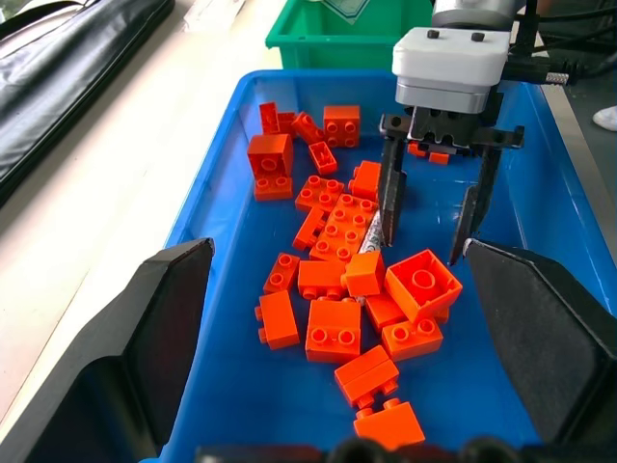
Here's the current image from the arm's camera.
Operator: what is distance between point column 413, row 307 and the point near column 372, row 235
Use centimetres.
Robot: 6.5 centimeters or so.
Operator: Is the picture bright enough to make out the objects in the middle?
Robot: Yes, the scene is well lit and the objects in the middle are easy to make out.
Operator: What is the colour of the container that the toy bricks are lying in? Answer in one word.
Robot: Blue
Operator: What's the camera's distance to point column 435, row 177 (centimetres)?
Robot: Depth: 29.3 centimeters.
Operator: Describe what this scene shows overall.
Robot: A number of orange-red toy bricks are scattered in a blue container, with a second robot gripper with dark fingers reaching in from above. Two black jaws show at the left and right edges, and a green container sits behind. A pale surface and a long black item are on the left.
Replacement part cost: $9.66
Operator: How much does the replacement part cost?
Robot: The replacement part costs $9.66.
